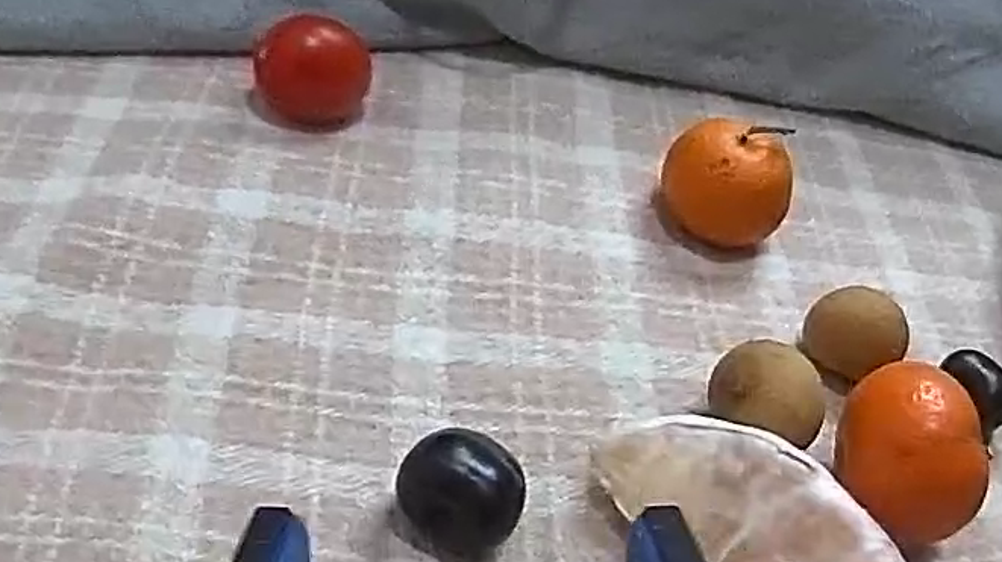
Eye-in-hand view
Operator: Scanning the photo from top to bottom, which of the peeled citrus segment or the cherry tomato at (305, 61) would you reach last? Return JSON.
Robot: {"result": "the peeled citrus segment"}
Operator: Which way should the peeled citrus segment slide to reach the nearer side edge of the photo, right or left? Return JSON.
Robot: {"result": "right"}
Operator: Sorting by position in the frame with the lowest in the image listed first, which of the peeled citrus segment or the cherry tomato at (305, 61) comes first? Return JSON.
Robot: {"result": "the peeled citrus segment"}
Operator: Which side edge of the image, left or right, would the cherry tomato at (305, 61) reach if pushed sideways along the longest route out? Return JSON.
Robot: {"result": "right"}
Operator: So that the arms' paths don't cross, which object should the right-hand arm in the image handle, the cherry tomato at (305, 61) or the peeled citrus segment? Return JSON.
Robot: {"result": "the peeled citrus segment"}
